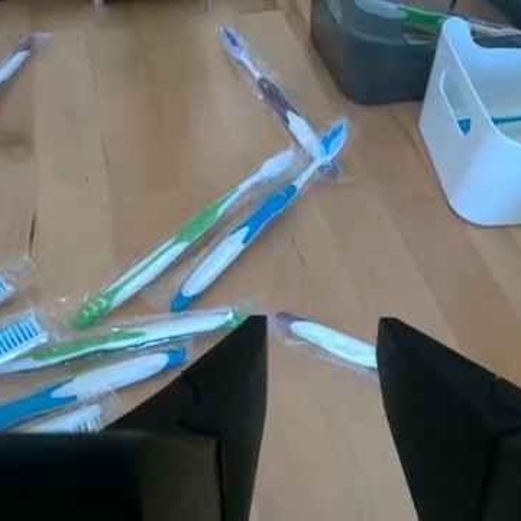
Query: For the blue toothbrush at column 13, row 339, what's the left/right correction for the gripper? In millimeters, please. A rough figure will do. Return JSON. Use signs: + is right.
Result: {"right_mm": -151}
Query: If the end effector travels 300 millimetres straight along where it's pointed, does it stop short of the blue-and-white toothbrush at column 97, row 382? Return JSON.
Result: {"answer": false}
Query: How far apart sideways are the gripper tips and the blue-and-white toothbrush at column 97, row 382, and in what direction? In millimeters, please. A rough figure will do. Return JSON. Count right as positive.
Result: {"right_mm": -108}
